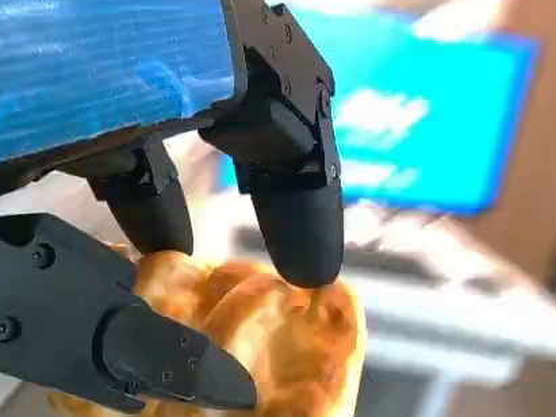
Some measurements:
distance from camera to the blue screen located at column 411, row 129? 39.3 inches
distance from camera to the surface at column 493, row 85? 39.6 inches
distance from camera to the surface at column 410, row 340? 37.3 inches
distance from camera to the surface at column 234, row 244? 37.8 inches
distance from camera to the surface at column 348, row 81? 38.0 inches
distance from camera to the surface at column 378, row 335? 37.1 inches
